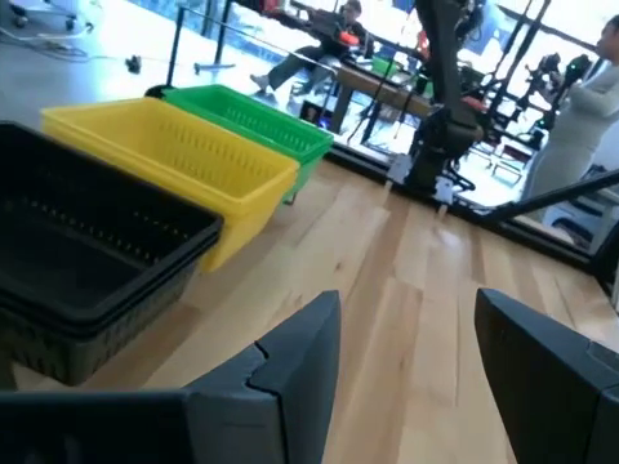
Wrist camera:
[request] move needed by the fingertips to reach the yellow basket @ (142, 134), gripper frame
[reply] Move 20.9 cm to the left, 1.5 cm up and 27.5 cm forward.
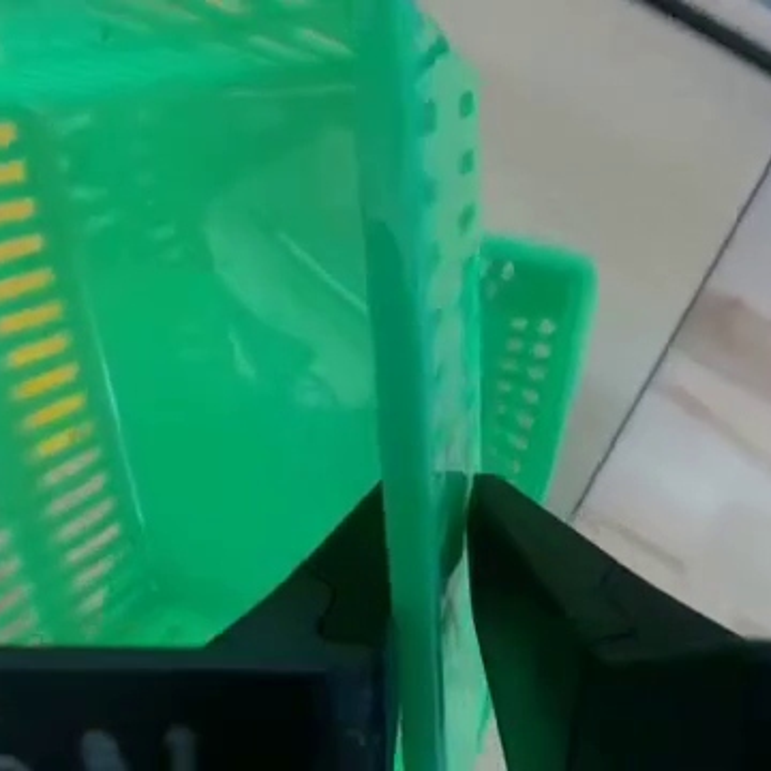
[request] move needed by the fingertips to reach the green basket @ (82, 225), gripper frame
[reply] Move 9.0 cm to the left, 3.0 cm up and 9.8 cm forward.
